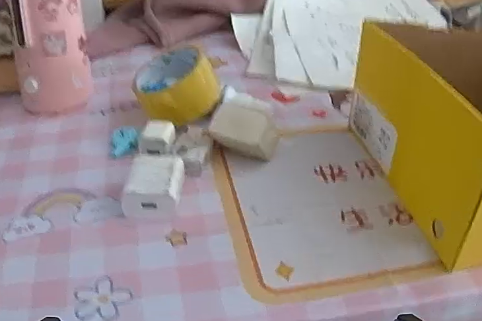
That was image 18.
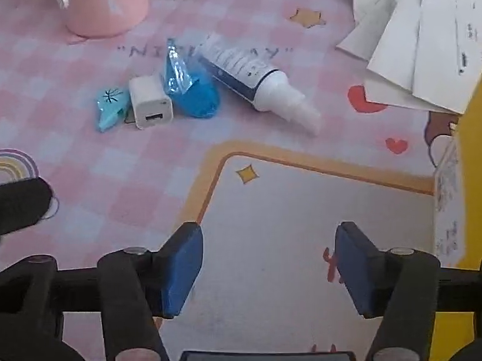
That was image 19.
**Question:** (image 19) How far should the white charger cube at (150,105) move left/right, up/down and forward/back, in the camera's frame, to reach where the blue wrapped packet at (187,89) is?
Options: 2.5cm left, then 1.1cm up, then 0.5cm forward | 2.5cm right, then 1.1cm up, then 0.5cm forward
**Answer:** 2.5cm right, then 1.1cm up, then 0.5cm forward

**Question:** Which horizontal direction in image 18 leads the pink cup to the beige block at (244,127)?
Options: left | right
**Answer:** right

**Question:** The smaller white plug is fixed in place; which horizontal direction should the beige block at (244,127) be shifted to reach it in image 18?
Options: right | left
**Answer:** left

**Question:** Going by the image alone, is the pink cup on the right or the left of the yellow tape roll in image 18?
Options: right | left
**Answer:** left

